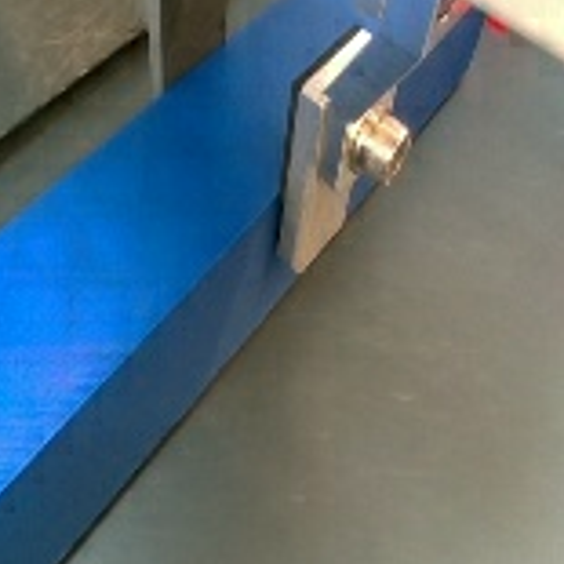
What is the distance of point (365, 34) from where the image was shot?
0.141 m

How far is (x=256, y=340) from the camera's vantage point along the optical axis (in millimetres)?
158

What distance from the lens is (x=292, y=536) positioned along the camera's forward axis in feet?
0.443

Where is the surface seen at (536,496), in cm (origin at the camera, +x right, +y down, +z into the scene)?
(6.2, 3.9, 14.8)

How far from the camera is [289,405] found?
5.92 inches

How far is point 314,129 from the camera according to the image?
128 millimetres

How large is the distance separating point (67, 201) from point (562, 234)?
0.489ft

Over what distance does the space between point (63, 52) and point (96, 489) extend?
11.0 cm

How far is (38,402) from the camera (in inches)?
4.42

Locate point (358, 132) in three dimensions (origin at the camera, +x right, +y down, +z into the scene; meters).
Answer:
(0.017, -0.025, 0.133)

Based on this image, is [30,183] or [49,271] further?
[30,183]

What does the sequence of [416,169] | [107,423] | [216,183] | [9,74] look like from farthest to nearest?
1. [416,169]
2. [9,74]
3. [216,183]
4. [107,423]

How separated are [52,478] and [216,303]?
0.052 m

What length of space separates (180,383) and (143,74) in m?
0.097

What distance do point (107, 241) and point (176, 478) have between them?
47 millimetres

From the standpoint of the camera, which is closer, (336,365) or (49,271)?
(49,271)

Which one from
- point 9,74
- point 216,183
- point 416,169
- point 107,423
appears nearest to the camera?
point 107,423

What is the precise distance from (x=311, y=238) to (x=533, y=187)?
86 mm

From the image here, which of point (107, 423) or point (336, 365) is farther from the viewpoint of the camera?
point (336, 365)

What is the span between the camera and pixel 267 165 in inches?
6.07

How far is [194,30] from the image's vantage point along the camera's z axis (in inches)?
6.49

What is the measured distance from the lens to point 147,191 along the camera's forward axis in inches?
5.65

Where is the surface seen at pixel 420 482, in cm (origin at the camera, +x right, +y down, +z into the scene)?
(3.4, 3.7, 14.5)
